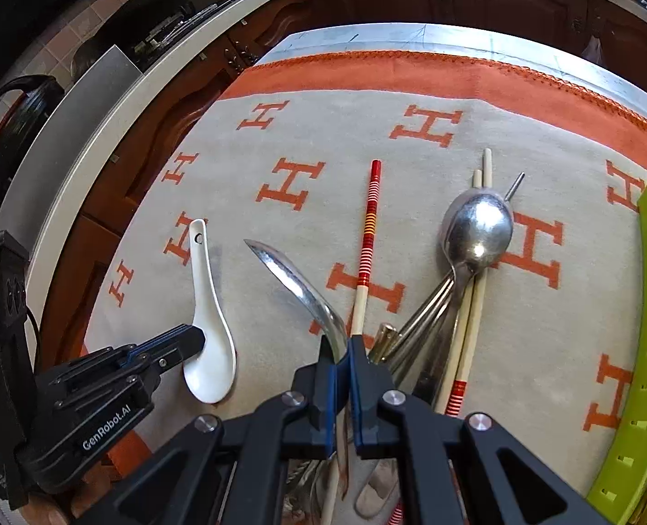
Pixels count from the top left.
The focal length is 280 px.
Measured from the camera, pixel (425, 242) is 0.154 m away.
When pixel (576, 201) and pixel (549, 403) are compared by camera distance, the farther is pixel (576, 201).
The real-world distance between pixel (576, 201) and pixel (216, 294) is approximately 0.260 m.
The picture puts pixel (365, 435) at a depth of 0.065 m.
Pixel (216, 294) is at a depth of 0.194 m.
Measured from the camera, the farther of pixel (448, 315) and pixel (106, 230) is pixel (106, 230).
